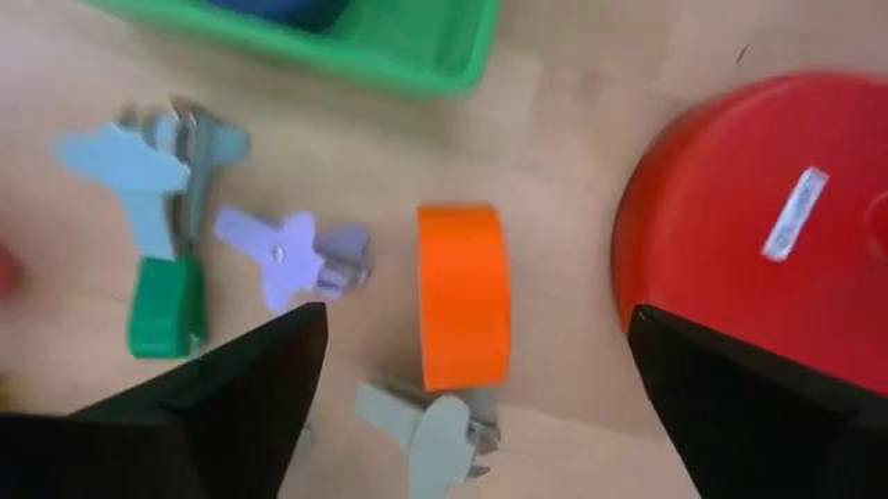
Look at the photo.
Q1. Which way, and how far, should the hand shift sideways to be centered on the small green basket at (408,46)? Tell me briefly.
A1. It's 2.4 centimeters left.

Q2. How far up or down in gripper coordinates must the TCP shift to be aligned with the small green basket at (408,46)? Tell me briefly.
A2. Move the gripper 6.9 centimeters up.

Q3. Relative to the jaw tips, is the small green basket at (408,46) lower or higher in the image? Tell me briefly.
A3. In the image, the small green basket at (408,46) appears higher than the jaw tips.

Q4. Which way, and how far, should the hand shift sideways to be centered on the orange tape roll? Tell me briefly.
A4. It's 0.4 centimeters left.

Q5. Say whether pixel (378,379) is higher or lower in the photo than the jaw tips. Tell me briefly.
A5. Pixel (378,379) is lower in the photo.

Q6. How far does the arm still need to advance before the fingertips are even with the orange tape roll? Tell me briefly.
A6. About 2.1 centimeters, forward only.

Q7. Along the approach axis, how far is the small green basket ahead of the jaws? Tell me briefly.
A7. 10.0 centimeters more.

